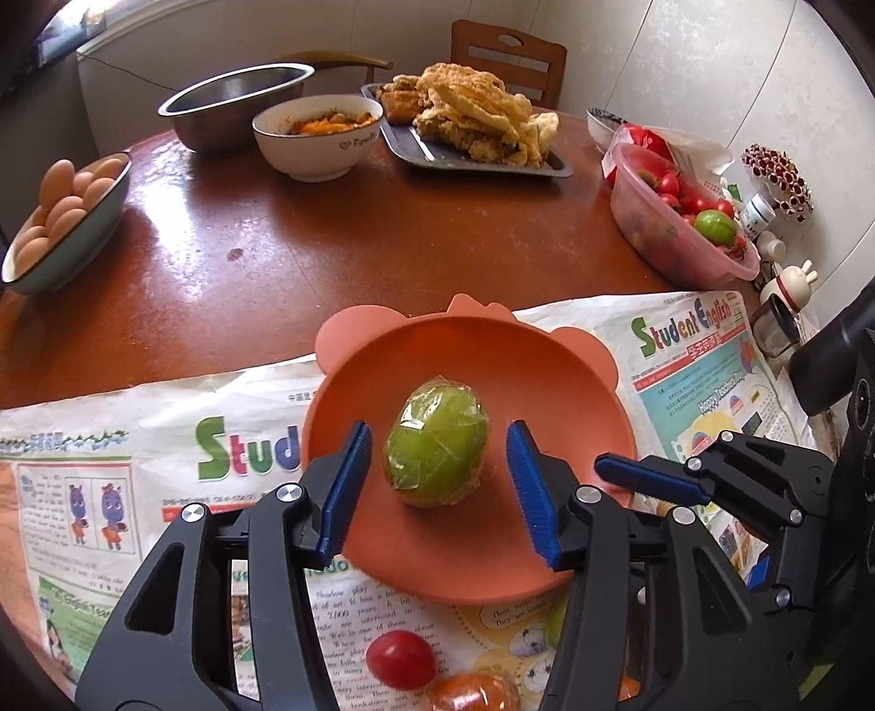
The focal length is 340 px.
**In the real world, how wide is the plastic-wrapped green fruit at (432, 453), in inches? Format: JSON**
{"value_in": 1.4}

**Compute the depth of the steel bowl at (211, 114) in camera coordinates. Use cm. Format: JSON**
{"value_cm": 20.4}

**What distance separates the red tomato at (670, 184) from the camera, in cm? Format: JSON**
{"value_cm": 28.8}

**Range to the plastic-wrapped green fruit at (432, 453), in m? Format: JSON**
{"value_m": 0.118}

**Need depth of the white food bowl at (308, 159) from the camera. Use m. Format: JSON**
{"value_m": 0.215}

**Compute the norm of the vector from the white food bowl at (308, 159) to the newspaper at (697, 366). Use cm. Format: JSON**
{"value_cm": 35.6}

